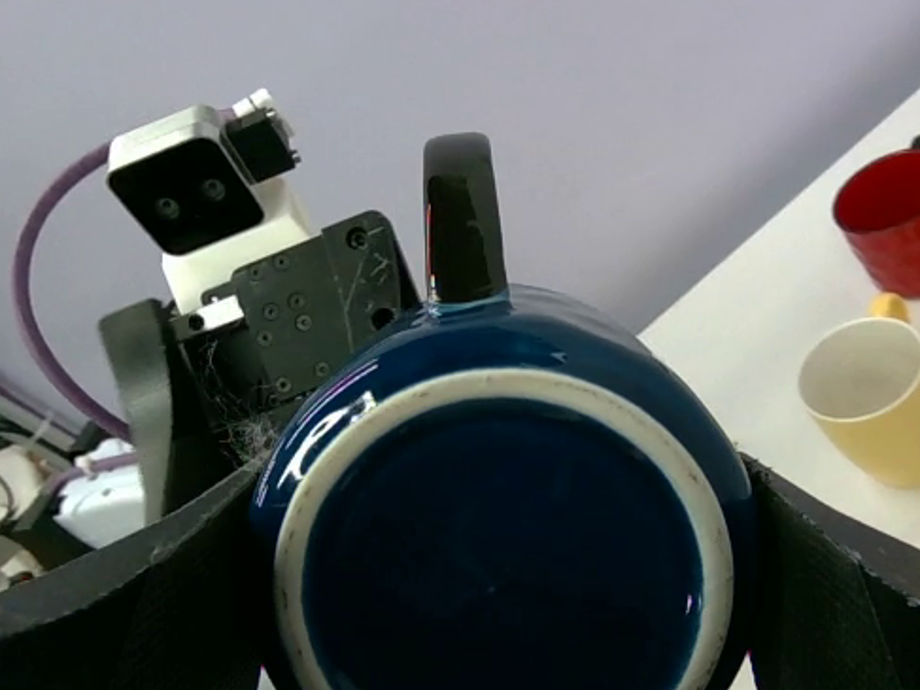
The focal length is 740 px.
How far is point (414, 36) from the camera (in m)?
0.645
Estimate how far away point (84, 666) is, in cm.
7.4
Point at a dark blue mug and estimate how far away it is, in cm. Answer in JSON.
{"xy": [507, 524], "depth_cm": 10.7}
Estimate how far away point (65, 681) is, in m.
0.071
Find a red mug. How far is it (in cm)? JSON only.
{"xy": [888, 208], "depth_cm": 60.1}
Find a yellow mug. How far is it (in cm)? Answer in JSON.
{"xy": [871, 386], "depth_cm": 50.3}
